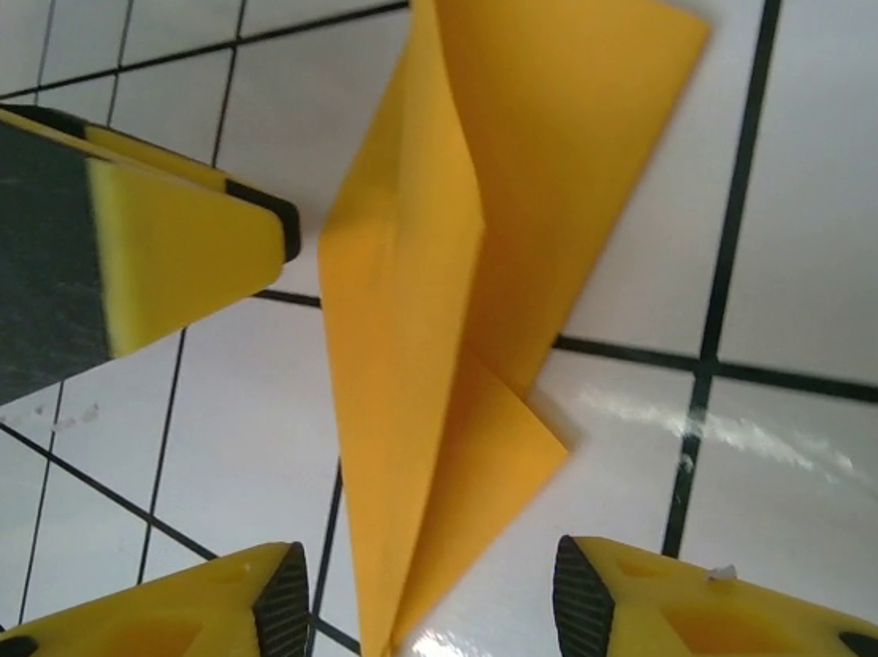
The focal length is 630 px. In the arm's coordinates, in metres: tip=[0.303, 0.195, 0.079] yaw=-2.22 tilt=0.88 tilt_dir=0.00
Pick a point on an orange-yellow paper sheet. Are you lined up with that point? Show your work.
Orange-yellow paper sheet: at (539, 78)
Spot straight below the gripper: (603, 531)
Offset right in the image ~ -0.004 m
Offset up in the image ~ 0.116 m
Image right, in the arm's axes = (cos(yaw), sin(yaw)) = (cos(-2.22), sin(-2.22)) = (-0.605, -0.797)
Image up, in the arm's axes = (-sin(yaw), cos(yaw)) = (0.797, -0.605)
Move = offset right * image right + offset up * image up = -0.004 * (-0.605, -0.797) + 0.116 * (0.797, -0.605) = (0.095, -0.067) m
Goal = tip + move = (0.303, 0.195) + (0.095, -0.067) = (0.398, 0.128) m
Distance to move = sqrt(0.095**2 + (-0.067)**2) = 0.116 m
Lined up (within 0.02 m)? 0.116 >= 0.02, so no
